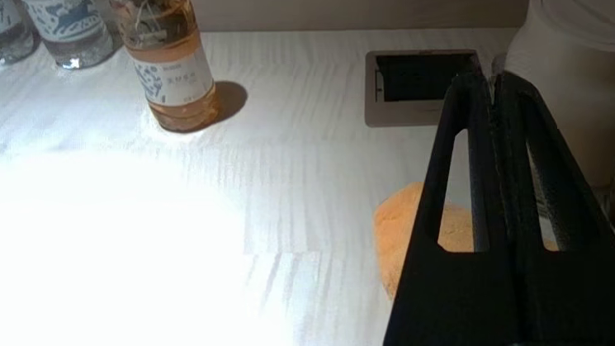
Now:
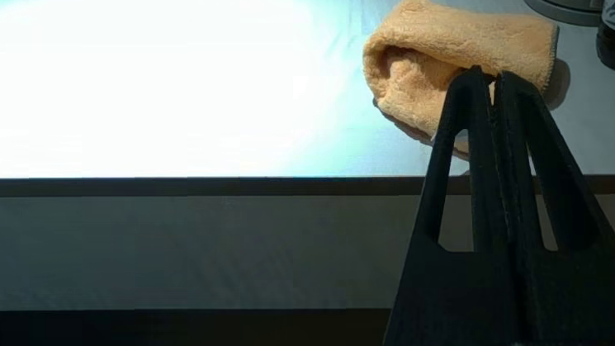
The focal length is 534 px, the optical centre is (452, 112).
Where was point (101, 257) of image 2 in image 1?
out of view
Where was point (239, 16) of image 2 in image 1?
[154, 217]
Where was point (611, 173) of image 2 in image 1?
out of view
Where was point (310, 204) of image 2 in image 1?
out of view
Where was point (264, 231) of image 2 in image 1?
out of view
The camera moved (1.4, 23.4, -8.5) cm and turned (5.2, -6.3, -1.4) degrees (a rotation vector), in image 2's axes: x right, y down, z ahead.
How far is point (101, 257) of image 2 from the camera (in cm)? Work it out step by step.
Match in image 1: out of view, so can't triangulate
Depth ≈ 42.6 cm
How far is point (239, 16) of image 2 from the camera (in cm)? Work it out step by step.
Match in image 1: (154, 217)
Lens distortion: small
With the camera's turn undone = (154, 217) rotated by (-5.2, 6.3, 1.4) degrees = (219, 255)
Disparity in y = 255 − 16 = 239 px
Pixels from centre = 255 − 112 = 143 px
Depth = (focal length × move down − pixels from centre × move ahead) ÷ disparity = (534 × 23.4 − 143 × (-8.5)) ÷ 239 = (12495.6 − (-1215.5)) ÷ 239 = 13711.1 ÷ 239 = 57.4 cm
